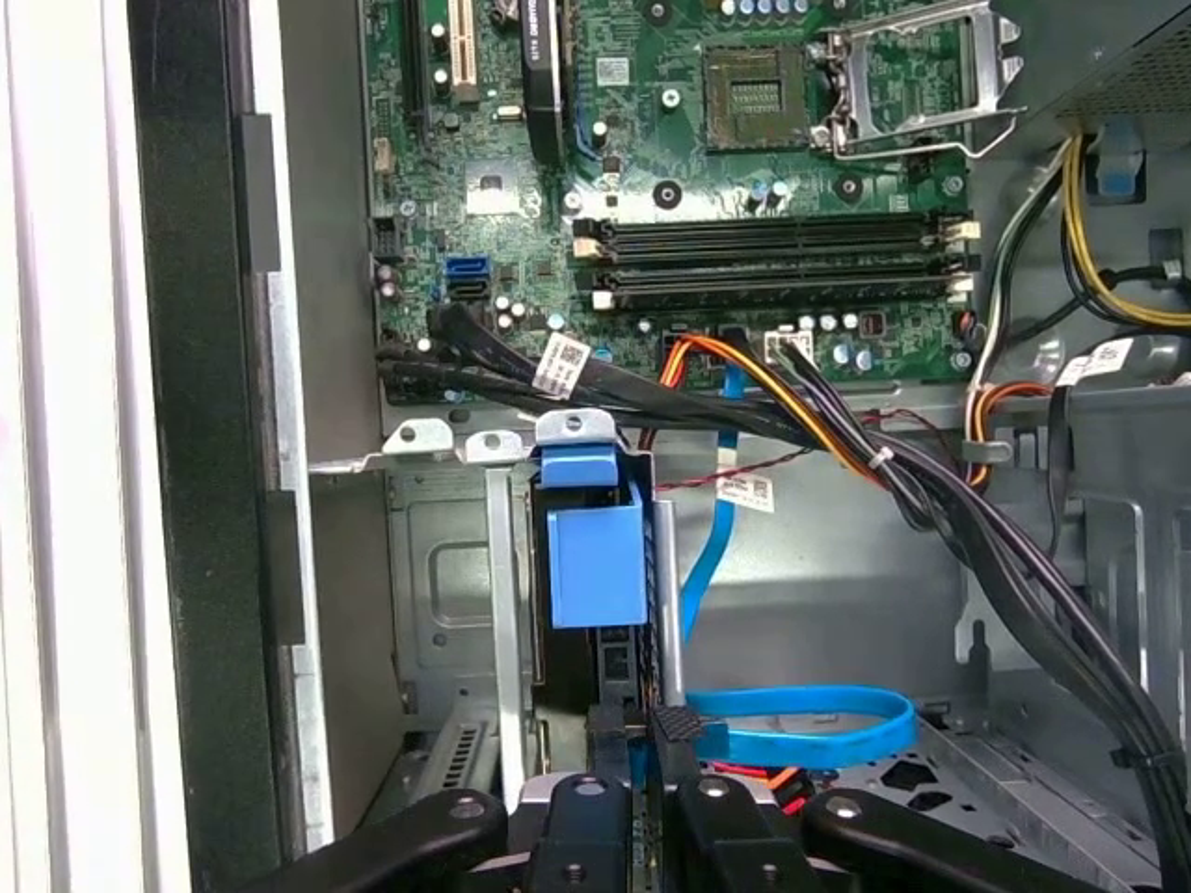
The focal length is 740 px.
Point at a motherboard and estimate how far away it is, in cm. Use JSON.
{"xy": [605, 172], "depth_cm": 30.1}
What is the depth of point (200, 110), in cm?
14.3
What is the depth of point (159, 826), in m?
0.325
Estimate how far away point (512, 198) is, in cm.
30.1
